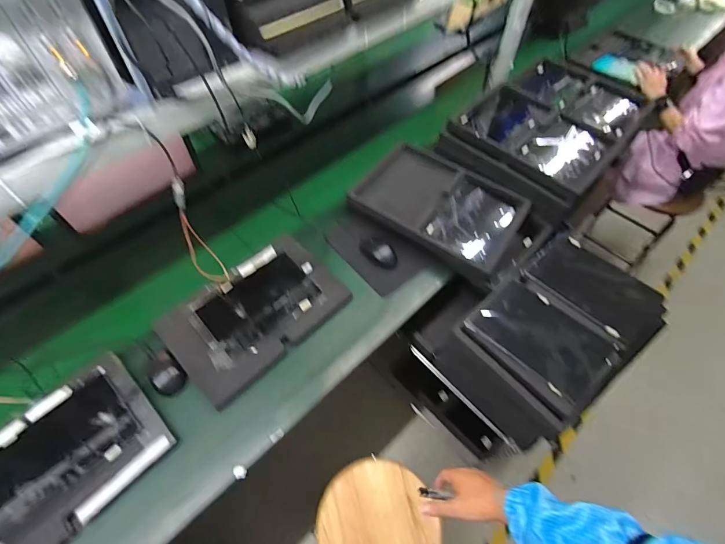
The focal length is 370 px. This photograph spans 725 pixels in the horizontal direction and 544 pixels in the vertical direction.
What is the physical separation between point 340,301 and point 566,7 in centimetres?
152.3

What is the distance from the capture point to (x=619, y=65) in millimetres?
1308

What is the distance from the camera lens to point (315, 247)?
3.156 ft

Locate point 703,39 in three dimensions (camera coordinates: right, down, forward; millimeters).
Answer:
(1429, -973, 1557)

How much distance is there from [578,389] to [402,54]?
1376 millimetres

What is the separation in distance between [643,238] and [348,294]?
1422 millimetres

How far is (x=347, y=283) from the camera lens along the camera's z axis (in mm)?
912

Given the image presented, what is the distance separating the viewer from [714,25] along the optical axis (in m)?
1.550

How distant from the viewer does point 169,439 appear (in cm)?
70.6

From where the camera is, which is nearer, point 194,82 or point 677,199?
point 194,82

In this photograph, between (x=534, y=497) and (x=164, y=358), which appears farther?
(x=164, y=358)

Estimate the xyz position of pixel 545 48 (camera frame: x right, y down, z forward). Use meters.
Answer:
(0.727, -0.891, 1.481)

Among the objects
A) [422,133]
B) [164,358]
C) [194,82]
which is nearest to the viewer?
[194,82]

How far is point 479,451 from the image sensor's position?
1.186m

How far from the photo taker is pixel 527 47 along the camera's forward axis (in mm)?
1552

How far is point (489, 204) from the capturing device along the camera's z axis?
3.443ft

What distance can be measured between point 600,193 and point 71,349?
6.063ft

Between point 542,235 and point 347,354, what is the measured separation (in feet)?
1.922

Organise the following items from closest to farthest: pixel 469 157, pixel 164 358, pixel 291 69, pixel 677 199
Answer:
pixel 291 69, pixel 164 358, pixel 469 157, pixel 677 199

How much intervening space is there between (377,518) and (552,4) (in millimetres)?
1961

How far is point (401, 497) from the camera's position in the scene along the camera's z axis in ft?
2.964

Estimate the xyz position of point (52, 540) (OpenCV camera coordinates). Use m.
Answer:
(-0.512, 0.445, 0.615)

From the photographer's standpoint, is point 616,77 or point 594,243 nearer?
point 616,77
